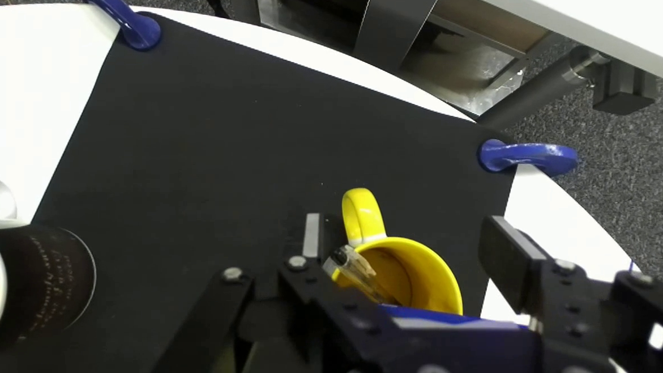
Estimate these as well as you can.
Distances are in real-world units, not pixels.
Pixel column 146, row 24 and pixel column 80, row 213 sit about 0.167 meters from each other.
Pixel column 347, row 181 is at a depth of 0.335 meters.
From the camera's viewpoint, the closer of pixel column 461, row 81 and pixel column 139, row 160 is pixel column 139, row 160.
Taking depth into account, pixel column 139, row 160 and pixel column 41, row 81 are 0.108 meters apart.
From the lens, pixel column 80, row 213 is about 0.309 meters away.
